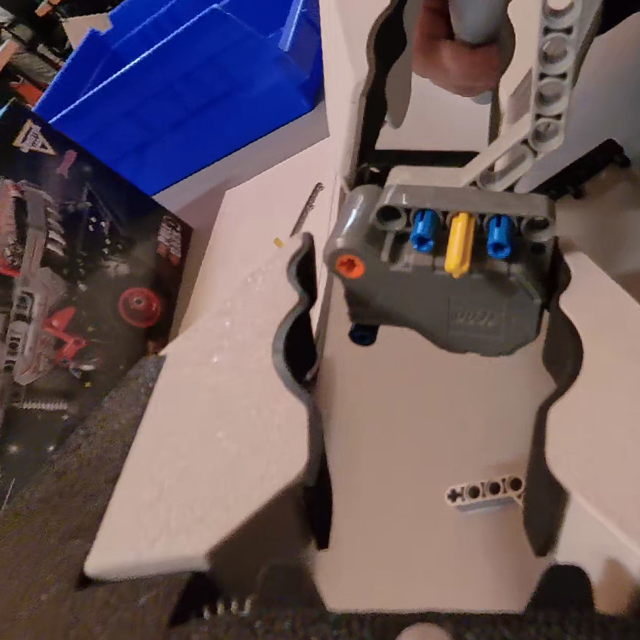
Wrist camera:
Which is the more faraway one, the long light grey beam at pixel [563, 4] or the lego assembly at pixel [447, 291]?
the lego assembly

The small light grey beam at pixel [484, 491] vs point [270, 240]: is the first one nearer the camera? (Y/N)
Y

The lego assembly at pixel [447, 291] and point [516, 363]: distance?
11cm

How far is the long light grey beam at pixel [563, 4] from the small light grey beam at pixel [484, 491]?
15cm

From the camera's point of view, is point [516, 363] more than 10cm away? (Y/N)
Y

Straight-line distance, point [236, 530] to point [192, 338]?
4cm

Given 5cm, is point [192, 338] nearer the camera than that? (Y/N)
N

